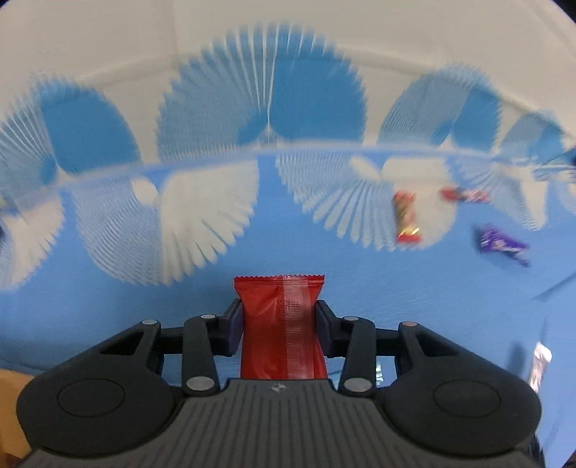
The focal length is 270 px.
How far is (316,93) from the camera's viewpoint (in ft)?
0.947

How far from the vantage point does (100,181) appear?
30.6 cm

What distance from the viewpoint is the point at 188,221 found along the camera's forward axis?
30.2cm

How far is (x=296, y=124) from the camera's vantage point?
318mm

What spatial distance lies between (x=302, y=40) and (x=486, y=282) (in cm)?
36.9

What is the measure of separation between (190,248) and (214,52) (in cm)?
22.0

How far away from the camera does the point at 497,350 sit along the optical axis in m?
0.228

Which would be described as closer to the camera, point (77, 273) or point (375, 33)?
point (375, 33)

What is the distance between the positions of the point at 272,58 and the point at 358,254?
0.240 m

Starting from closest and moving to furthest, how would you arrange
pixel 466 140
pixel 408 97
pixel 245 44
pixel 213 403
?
pixel 213 403
pixel 245 44
pixel 408 97
pixel 466 140

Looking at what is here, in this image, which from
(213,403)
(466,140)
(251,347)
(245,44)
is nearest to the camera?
(213,403)

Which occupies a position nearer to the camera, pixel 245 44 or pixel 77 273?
pixel 245 44

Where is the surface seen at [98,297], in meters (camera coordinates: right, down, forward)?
(-0.215, 0.067, 0.256)

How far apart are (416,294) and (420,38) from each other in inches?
12.61

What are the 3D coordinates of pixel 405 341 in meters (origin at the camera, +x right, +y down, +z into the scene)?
(0.043, 0.035, 0.080)

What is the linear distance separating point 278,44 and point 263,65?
0.098 feet

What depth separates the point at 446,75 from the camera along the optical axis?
275mm

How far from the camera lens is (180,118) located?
280mm

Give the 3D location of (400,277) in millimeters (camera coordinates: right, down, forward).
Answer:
(132, 41, 276)

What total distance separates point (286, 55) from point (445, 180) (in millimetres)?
288

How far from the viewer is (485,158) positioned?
378 millimetres

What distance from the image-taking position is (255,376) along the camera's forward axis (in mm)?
127

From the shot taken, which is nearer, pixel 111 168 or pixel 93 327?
pixel 93 327
